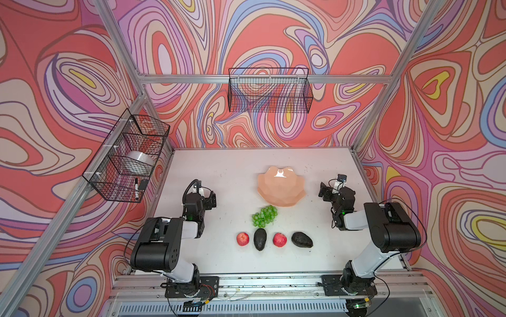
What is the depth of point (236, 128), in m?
1.170
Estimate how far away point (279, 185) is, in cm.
104.1
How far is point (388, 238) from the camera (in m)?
0.481
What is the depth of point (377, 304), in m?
0.691
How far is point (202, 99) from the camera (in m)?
1.022
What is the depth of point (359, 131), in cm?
121.3
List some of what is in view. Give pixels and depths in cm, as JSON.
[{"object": "green fake grape bunch", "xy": [267, 214], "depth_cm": 89.1}, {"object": "pink faceted fruit bowl", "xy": [282, 187], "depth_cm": 104.0}, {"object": "aluminium front rail", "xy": [230, 287], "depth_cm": 75.9}]
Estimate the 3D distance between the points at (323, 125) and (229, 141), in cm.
59.3
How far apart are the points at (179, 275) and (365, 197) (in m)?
0.945
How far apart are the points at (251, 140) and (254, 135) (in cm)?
4.7
